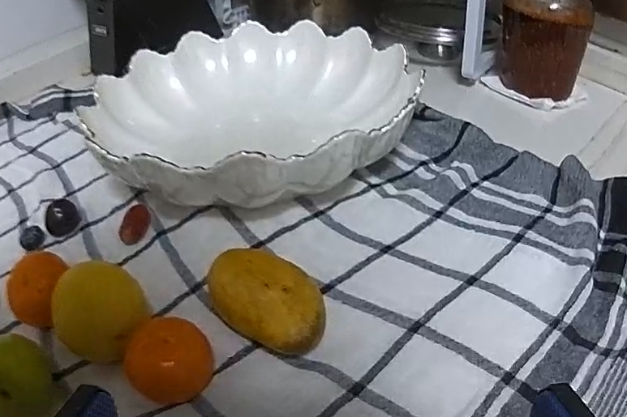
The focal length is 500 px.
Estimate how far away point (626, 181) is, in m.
0.369
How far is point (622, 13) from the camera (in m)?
0.477
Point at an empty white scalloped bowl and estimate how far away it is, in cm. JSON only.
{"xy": [251, 122], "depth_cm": 47.1}
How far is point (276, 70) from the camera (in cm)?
50.1
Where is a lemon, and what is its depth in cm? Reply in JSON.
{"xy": [99, 310], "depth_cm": 24.2}
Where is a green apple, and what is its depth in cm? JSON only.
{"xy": [10, 379], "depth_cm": 21.4}
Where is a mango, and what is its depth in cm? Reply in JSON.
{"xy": [265, 302], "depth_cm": 26.0}
